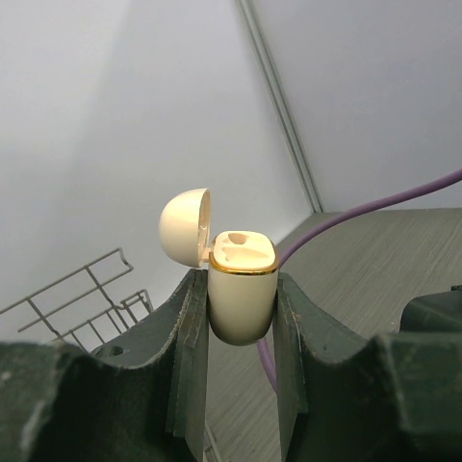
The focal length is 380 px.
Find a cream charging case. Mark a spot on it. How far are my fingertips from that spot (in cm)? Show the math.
Where the fingertips would meet: pixel (241, 279), depth ≈ 14.9 cm
Cream charging case: pixel (242, 259), depth ≈ 11.6 cm
Forward = object depth - fingertip depth = 11.6 - 14.9 = -3.3 cm
Right of the fingertips ≈ 0.1 cm
Down from the fingertips ≈ -1.0 cm
Total distance = √(forward² + right² + down²) = √((-3.3)² + 0.1² + (-1.0)²) = 3.4 cm
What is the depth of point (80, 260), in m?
0.70
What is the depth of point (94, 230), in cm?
71.9
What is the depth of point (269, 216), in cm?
101.8
